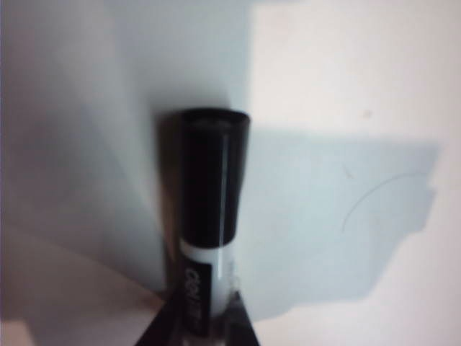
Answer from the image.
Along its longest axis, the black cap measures 3 centimetres.
